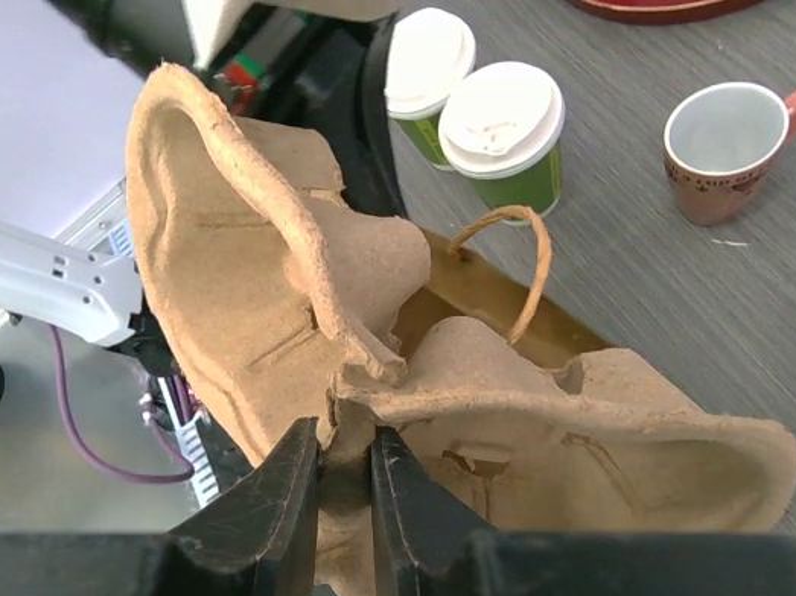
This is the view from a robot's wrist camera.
### From this vantage point, how far off is the lid at (503, 114)? Use a full sentence.
The lid at (503, 114) has a depth from the camera of 421 mm.

### Does a 160 mm opening suffice to grasp the lid at (503, 114) across its width?
Yes

